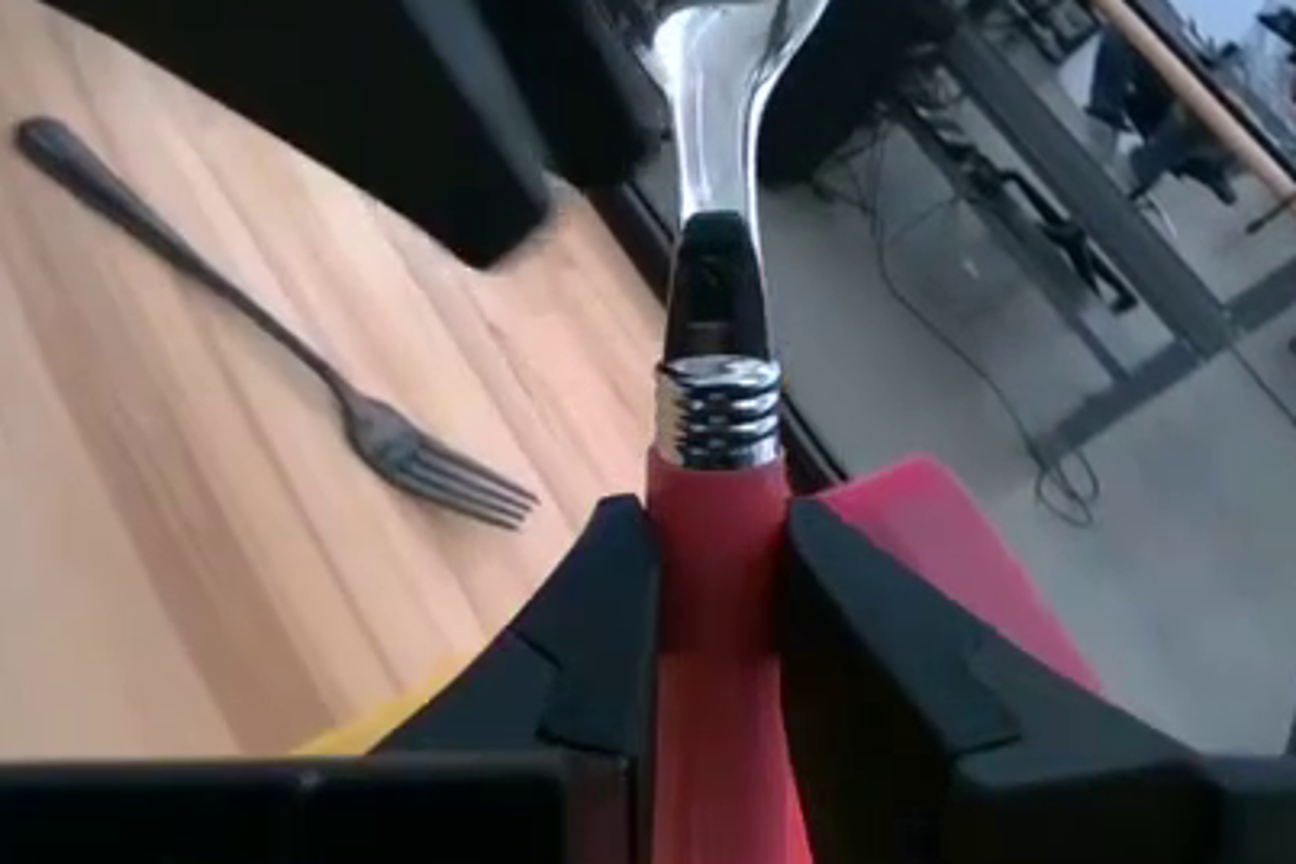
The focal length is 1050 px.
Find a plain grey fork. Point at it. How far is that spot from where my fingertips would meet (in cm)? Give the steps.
Where the fingertips would meet: pixel (727, 537), depth ~ 10.9 cm
Plain grey fork: pixel (265, 327), depth ~ 35.0 cm
Ahead = object depth - fingertip depth = 35.0 - 10.9 = 24.1 cm
Right of the fingertips ~ -13.1 cm
Down from the fingertips ~ -2.9 cm
Straight-line distance = sqrt(ahead**2 + right**2 + down**2) = sqrt(24.1**2 + (-13.1)**2 + (-2.9)**2) = 27.6 cm
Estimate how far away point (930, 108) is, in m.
2.782
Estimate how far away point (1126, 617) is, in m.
2.383
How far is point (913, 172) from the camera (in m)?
3.143
